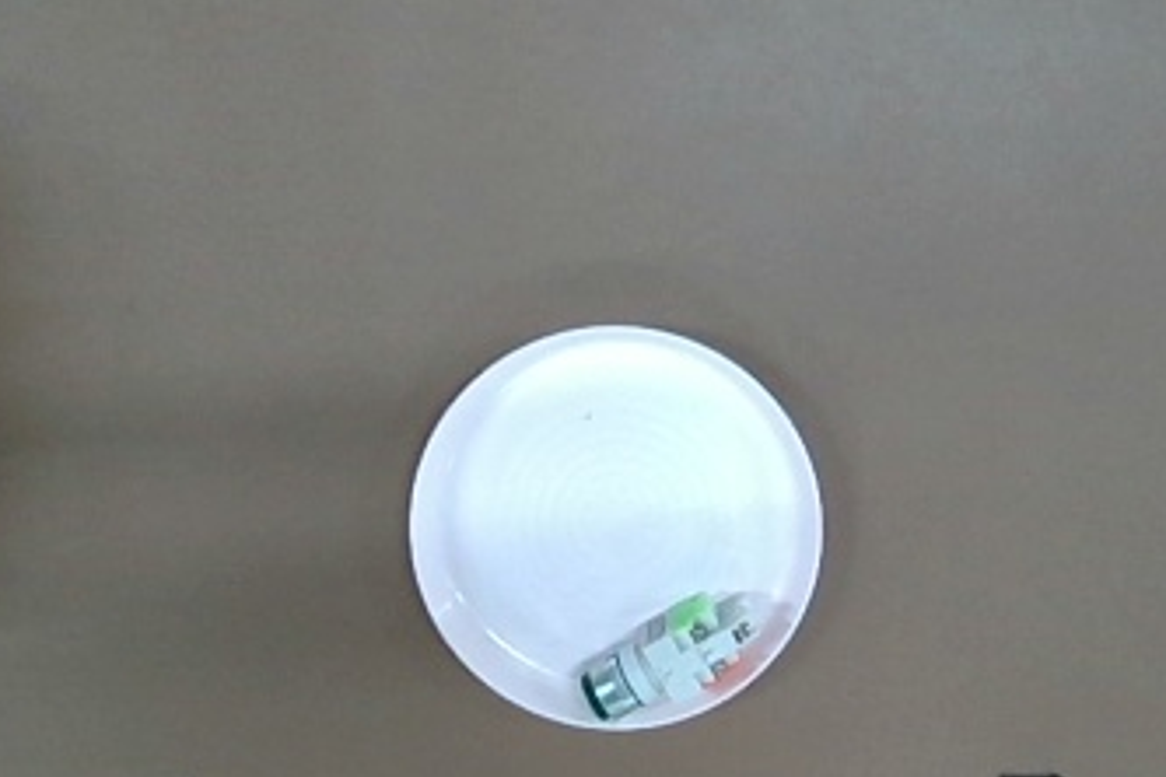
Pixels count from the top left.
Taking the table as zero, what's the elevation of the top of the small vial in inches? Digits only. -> 1.4
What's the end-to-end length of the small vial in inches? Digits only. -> 3.6
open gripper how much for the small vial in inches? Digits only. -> 1.5
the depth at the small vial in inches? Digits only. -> 23.3
